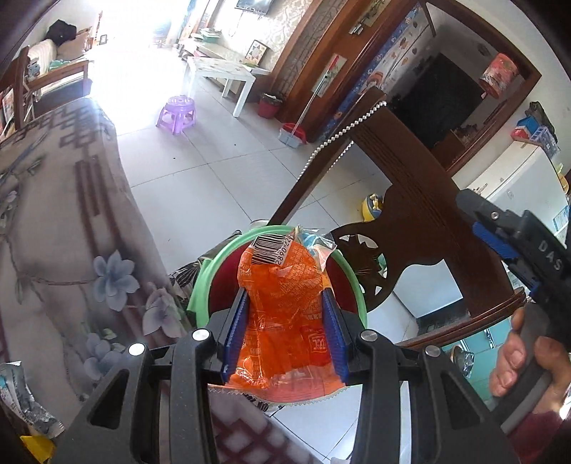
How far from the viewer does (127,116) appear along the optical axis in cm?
125.3

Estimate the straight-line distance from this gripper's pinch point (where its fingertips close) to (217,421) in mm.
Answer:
147

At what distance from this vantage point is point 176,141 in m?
1.331

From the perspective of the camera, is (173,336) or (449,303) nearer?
(173,336)

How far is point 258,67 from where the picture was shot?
1957 millimetres

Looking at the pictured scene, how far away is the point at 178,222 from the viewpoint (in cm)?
104.3

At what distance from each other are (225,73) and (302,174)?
165.7cm

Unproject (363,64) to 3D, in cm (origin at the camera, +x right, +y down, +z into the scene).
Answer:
(68.8, -155.8, 138.9)

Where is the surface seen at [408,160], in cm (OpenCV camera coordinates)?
(18.4, -12.0, 27.7)

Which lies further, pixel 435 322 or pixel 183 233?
pixel 435 322

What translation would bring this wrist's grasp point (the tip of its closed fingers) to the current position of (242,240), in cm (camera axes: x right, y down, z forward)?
(-5.8, -3.4, 16.4)

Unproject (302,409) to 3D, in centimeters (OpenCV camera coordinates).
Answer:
(7.7, 78.6, 79.7)

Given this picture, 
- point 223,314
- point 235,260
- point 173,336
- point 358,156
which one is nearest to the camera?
point 223,314

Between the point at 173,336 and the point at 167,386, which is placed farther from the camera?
the point at 173,336

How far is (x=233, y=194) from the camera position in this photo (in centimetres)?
130.5

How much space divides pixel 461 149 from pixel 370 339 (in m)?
2.730

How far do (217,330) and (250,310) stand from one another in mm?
29

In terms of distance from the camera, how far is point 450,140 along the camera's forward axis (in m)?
1.848

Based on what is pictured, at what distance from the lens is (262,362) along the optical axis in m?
0.105

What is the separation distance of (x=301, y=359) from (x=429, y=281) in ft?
5.036

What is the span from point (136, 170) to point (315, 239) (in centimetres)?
138.3

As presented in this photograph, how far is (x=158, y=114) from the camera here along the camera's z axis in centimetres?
141.7

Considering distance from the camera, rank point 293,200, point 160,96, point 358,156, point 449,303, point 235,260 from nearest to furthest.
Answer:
point 235,260 < point 293,200 < point 449,303 < point 160,96 < point 358,156

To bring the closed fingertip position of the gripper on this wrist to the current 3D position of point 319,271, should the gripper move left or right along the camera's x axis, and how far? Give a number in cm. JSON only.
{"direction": "right", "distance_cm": 1.9}

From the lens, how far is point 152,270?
0.664 ft

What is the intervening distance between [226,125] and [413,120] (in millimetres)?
2917

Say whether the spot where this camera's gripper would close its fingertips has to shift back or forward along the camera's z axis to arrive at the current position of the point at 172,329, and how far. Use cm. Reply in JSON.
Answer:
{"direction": "forward", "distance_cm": 4.7}
